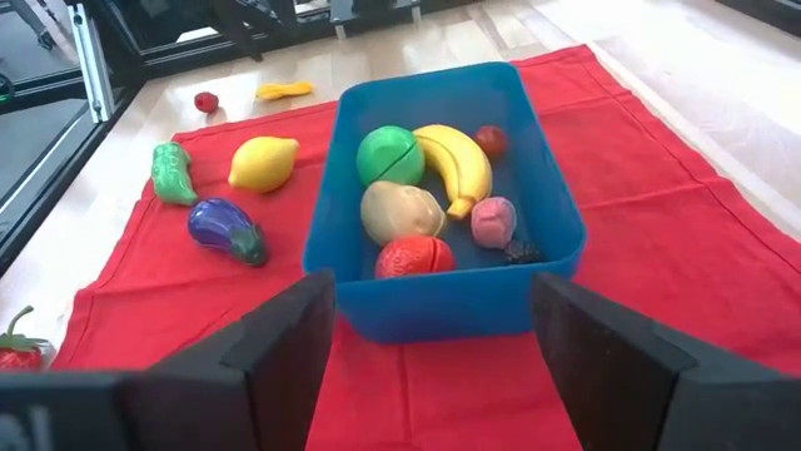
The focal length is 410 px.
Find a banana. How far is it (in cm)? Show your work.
Pixel: (454, 154)
Opposite edges: (439, 173), (485, 155)
Span in pixels = √((485 - 439)² + (173 - 155)²) = 49 px
Actual span ≈ 3.3 cm
Depth = focal length × actual span / span in pixels = 410 × 3.3 / 49 = 27.6 cm
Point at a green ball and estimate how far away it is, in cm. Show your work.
Pixel: (391, 158)
Opposite edges: (357, 155), (423, 155)
Span in pixels = 423 - 357 = 66 px
Actual span ≈ 4.6 cm
Depth = focal length × actual span / span in pixels = 410 × 4.6 / 66 = 28.6 cm
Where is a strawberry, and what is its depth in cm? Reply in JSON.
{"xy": [20, 352], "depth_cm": 24.0}
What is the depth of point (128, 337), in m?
0.257
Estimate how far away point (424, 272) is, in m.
0.206
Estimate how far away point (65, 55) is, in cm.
333.0
